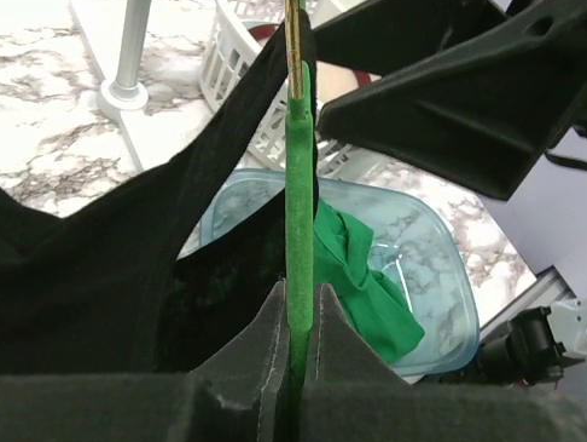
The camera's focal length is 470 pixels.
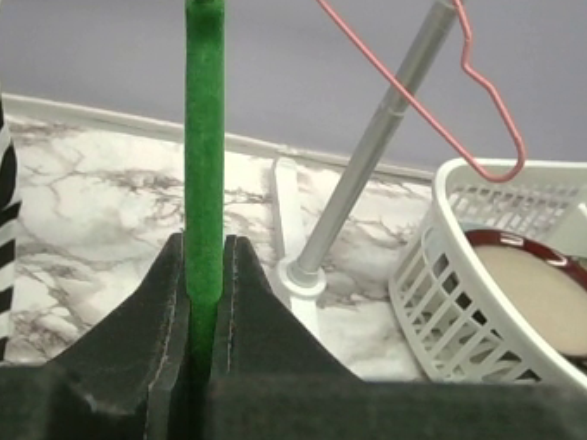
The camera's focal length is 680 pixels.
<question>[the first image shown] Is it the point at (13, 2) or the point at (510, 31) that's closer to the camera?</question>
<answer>Should be the point at (510, 31).</answer>
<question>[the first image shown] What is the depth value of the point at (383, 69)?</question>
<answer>About 239 mm from the camera.</answer>
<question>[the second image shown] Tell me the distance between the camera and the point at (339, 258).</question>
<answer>Roughly 805 mm from the viewpoint.</answer>
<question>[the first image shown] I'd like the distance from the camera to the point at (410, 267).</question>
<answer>Depth: 678 mm.</answer>
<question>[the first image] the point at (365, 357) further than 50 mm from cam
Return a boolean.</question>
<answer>true</answer>
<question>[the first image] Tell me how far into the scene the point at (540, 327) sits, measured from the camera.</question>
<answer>About 563 mm from the camera.</answer>
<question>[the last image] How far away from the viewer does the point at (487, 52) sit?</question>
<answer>Looks like 870 mm.</answer>
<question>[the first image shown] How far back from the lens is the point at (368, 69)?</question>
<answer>Roughly 238 mm from the viewpoint.</answer>
